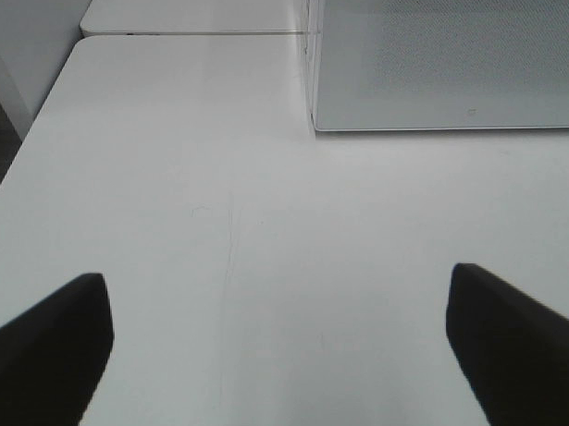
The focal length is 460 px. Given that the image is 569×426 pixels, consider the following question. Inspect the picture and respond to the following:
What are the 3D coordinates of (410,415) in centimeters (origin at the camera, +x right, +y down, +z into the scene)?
(9.3, 15.0, 35.0)

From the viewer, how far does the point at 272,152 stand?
535mm

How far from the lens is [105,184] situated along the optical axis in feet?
1.656

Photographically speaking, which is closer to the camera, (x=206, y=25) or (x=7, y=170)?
(x=7, y=170)

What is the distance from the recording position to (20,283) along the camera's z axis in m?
0.425

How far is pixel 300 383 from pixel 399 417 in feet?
0.251

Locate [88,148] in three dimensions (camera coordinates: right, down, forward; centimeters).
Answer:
(-23.3, -7.7, 54.3)

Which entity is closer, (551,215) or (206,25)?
(551,215)

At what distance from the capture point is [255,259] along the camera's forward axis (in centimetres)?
44.0

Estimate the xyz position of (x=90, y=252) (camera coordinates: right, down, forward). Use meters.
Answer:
(-0.188, 0.038, 0.446)

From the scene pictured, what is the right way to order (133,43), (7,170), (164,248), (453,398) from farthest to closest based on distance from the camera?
(133,43)
(7,170)
(164,248)
(453,398)

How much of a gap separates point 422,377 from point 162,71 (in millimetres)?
514

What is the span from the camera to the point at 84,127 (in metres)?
0.566

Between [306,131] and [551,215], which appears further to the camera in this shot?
[306,131]

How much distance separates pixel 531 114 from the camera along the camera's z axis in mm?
522

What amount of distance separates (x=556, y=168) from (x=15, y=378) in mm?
560

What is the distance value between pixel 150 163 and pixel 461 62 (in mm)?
356

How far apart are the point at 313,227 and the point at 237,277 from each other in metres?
0.093

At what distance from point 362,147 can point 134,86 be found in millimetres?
323

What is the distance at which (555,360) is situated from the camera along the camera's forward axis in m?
0.081

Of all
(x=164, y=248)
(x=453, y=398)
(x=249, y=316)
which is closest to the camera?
(x=453, y=398)

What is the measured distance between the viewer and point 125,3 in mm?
772

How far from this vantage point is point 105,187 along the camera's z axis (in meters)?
0.502
